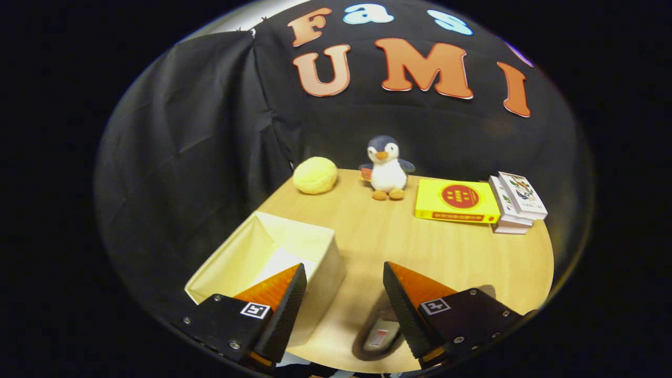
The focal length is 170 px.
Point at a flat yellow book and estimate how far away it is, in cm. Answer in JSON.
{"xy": [455, 201], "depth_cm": 42.0}
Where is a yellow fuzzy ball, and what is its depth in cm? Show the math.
Location: (315, 175)
Endpoints: (293, 175), (338, 175)
Size in the image = 338 - 293 = 45 px
Physical size: about 16.0 cm
Distance from the camera = focal length * physical size / size in the image = 170 * 16.0 / 45 = 60.4 cm
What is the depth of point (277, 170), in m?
1.004
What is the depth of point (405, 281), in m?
0.104
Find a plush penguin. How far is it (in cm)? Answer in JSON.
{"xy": [387, 168], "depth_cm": 52.5}
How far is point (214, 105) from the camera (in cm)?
54.8
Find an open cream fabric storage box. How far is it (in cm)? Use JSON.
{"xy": [310, 247], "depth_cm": 32.6}
